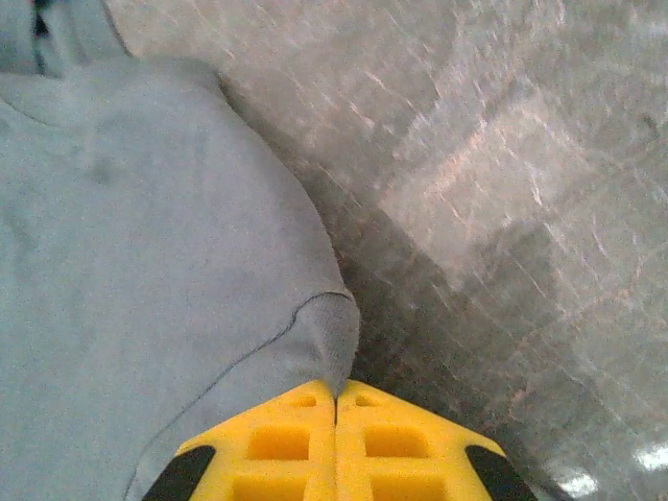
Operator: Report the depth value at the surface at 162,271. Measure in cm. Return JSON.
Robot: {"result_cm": 20.4}
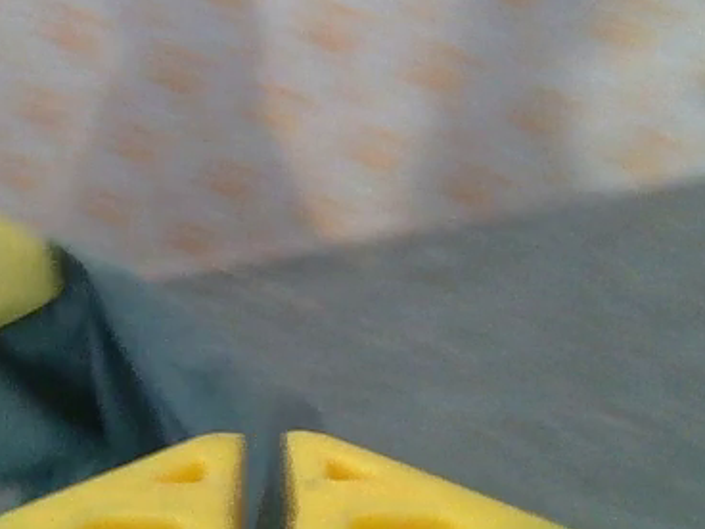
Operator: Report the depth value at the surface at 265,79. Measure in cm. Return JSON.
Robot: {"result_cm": 61.8}
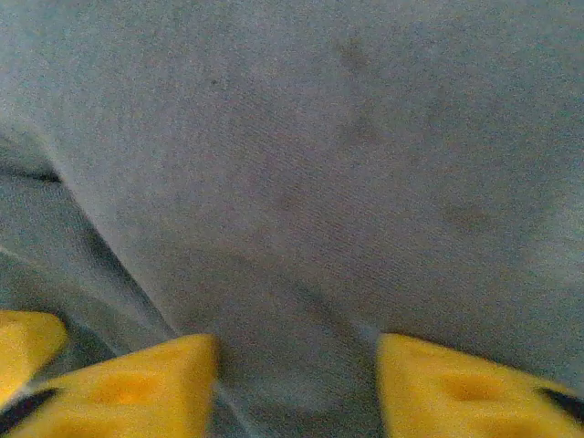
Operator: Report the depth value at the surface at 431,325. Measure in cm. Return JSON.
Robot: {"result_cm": 8.3}
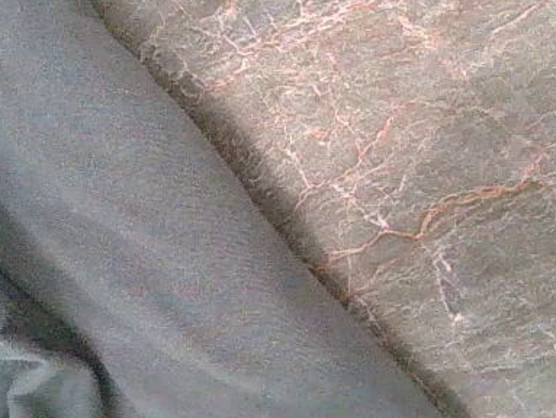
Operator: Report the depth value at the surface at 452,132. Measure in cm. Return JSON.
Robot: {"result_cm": 14.3}
